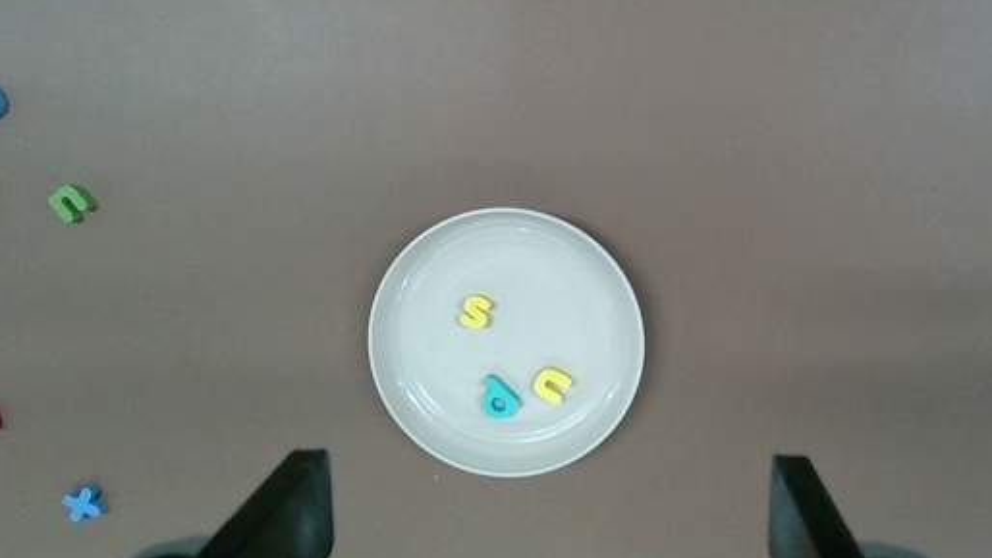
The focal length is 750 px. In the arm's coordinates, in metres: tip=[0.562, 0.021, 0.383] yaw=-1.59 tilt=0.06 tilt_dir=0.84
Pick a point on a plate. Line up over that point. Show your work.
Plate: pixel (500, 294)
Going straight down, the gripper lands at: (609, 240)
Error right in the image ~ -0.079 m
Error up in the image ~ -0.040 m
Image right, in the arm's axes = (cos(yaw), sin(yaw)) = (cos(-1.59), sin(-1.59)) = (-0.019, -1.000)
Image up, in the arm's axes = (-sin(yaw), cos(yaw)) = (1.000, -0.019)
Move = error right * image right + error up * image up = -0.079 * (-0.019, -1.000) + (-0.040) * (1.000, -0.019) = (-0.038, 0.080) m
New position = tip + move = (0.562, 0.021) + (-0.038, 0.080) = (0.524, 0.101) m
Length of the move = sqrt((-0.038)**2 + 0.080**2) = 0.089 m
Lined up to begin with (within 0.02 m)? 0.089 >= 0.02, so no
